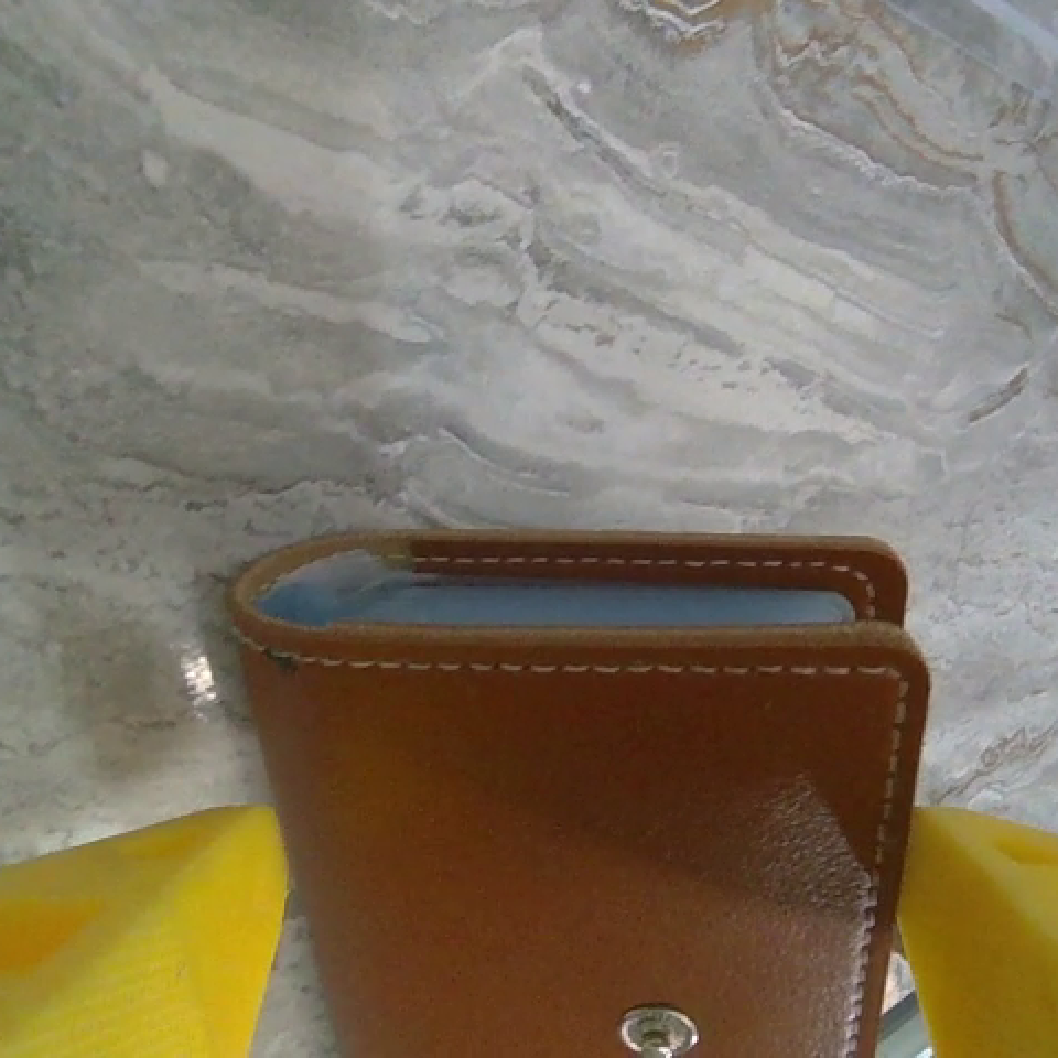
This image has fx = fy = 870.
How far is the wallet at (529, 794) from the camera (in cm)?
9.1
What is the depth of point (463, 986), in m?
0.100
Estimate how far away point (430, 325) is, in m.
0.106
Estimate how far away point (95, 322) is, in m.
0.085
